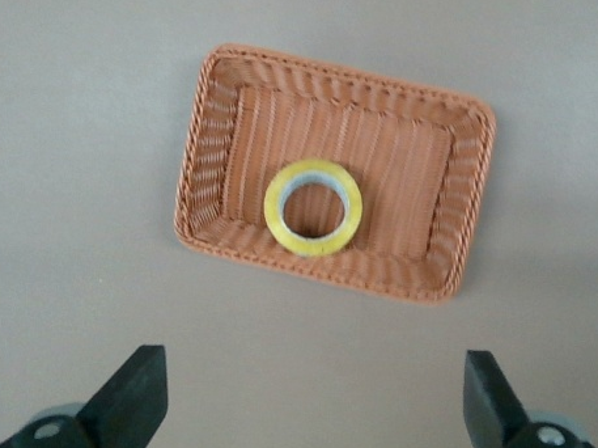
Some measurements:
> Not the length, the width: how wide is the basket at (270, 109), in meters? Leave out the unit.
0.309
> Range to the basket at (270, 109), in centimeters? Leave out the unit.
57.5
